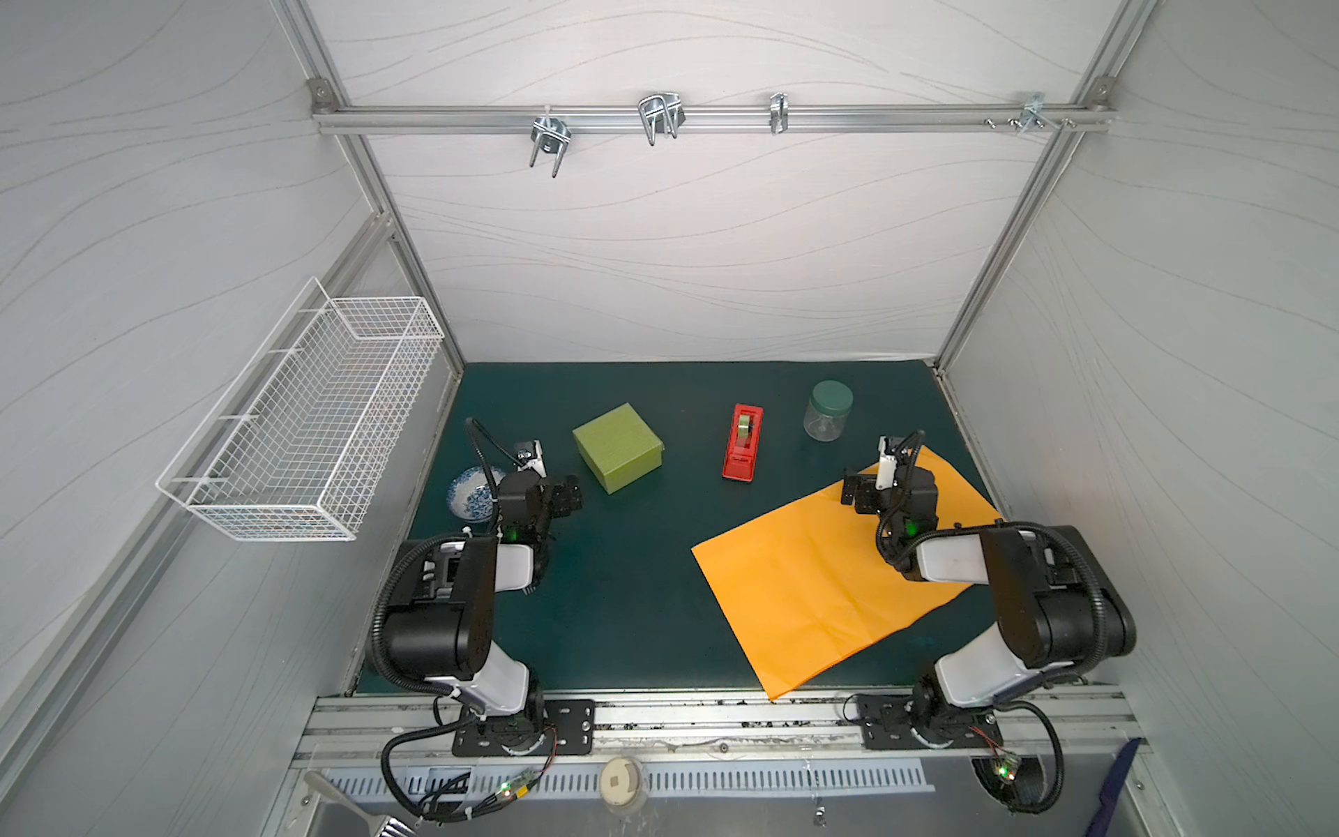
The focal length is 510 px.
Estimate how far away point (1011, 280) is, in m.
1.045
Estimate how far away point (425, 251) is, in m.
1.022
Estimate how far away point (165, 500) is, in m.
0.541
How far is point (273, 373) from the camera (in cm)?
67.0
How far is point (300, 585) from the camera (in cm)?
73.8
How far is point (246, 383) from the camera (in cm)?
66.1
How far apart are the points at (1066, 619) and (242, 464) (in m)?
0.903
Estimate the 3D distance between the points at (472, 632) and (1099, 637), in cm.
54.8
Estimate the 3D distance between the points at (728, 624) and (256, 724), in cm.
66.0
